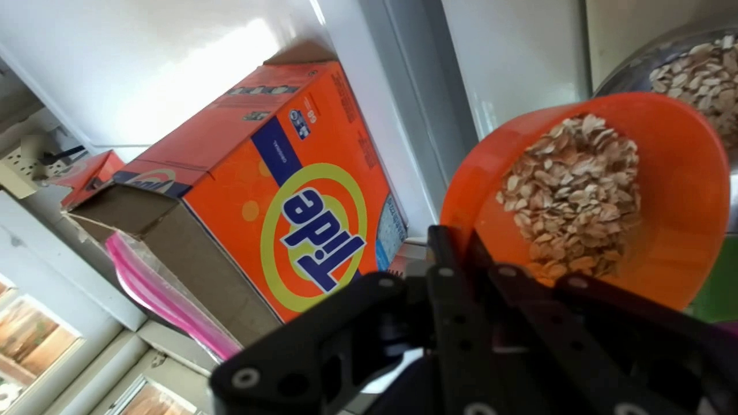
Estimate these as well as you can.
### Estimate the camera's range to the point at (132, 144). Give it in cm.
70.2 cm

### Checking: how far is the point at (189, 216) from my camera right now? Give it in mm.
276 mm

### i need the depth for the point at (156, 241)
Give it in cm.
26.1 cm

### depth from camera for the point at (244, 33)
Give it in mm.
399 mm

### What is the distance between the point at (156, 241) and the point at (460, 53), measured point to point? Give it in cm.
24.1 cm

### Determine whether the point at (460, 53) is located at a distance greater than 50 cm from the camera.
No

